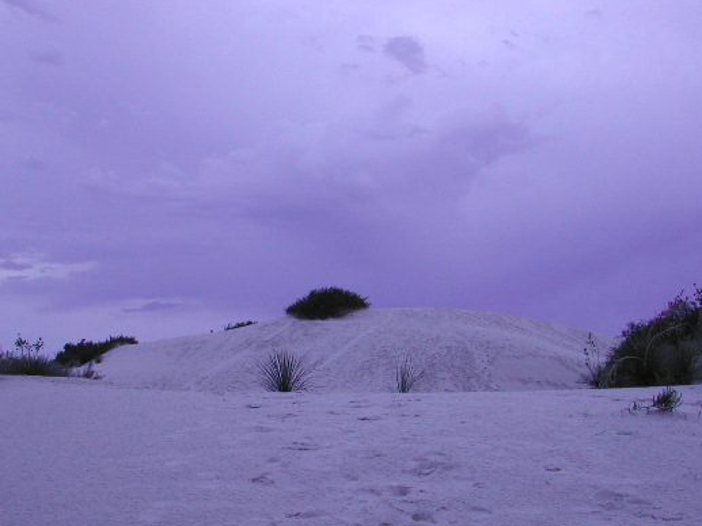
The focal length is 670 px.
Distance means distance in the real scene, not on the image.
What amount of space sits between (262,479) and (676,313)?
441 inches

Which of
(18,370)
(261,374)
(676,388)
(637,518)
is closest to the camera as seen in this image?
(637,518)

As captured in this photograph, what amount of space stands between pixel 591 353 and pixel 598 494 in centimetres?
1051

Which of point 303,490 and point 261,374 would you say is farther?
point 261,374

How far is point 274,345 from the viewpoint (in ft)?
50.0

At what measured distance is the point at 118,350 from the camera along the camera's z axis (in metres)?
18.1

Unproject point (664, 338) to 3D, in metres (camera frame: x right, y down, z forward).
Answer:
(5.31, 1.28, 11.57)

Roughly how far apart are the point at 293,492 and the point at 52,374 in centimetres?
887

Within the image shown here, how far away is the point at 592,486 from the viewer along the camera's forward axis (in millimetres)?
3812

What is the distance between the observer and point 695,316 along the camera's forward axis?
41.5ft

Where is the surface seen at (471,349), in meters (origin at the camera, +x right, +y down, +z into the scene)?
(2.41, 1.73, 13.48)

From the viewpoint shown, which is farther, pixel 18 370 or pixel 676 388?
pixel 18 370

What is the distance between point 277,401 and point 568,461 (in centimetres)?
306

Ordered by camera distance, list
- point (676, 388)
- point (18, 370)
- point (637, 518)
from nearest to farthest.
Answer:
point (637, 518), point (676, 388), point (18, 370)

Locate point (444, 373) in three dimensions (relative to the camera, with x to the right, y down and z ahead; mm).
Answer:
(1737, 2064, 12515)

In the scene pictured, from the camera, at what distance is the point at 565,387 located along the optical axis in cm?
1192

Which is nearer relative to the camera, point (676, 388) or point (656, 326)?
point (676, 388)

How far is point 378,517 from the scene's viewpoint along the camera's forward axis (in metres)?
3.45

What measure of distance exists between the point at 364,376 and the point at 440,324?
132 inches

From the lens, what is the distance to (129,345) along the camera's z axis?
19.0 metres

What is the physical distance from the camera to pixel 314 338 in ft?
50.6

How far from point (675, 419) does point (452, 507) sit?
2.44 meters

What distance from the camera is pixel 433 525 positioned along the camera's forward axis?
3366 millimetres
